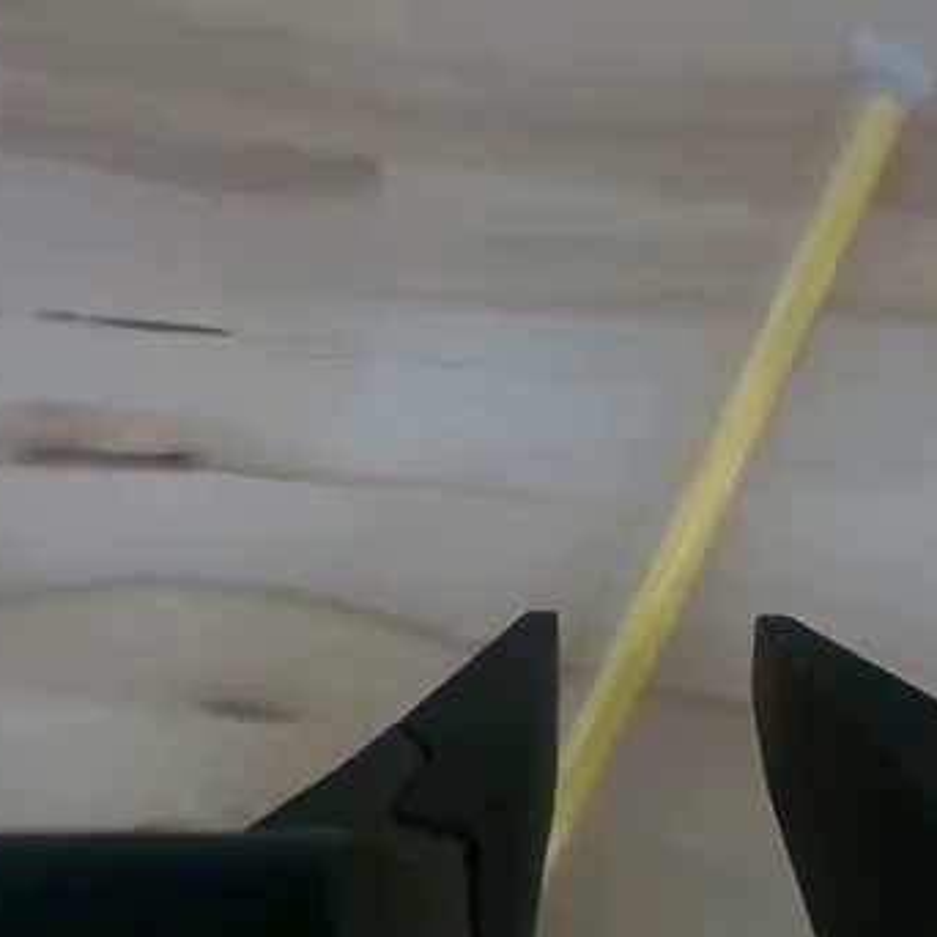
For the fingers to line up with the yellow stick, the hand should shift three centimetres right.
The forward distance from the fingertips along the gripper's pointing direction to the yellow stick is five centimetres.
